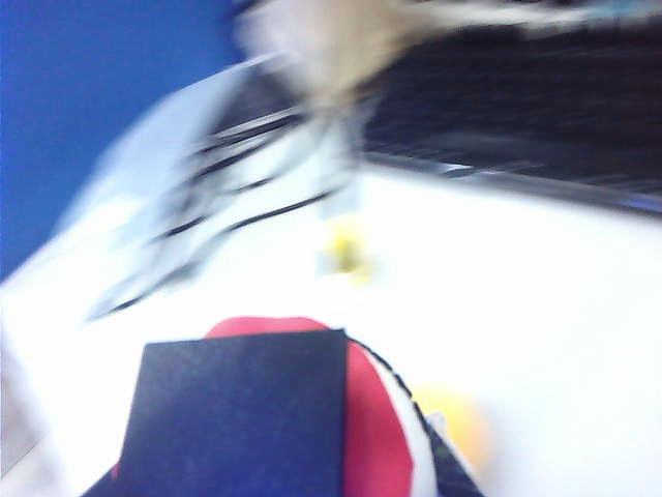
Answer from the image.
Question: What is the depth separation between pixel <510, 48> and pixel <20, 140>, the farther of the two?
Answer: About 10.2 centimeters.

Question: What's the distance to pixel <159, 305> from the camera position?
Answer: It's roughly 37.0 centimeters from the lens.

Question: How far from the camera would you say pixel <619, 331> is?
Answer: I'd say 24.0 centimeters.

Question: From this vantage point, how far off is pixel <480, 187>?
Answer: That's 33.1 centimeters.

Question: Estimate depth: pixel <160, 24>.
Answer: About 49.0 centimeters from the camera.

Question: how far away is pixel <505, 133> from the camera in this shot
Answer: The depth is 30.5 centimeters.

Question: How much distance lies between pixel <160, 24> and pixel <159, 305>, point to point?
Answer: That's roughly 30.5 centimeters.

